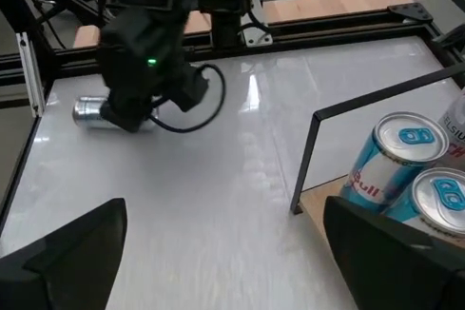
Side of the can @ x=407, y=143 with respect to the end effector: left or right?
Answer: The answer is right.
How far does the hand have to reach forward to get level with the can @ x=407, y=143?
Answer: 0.135 m.
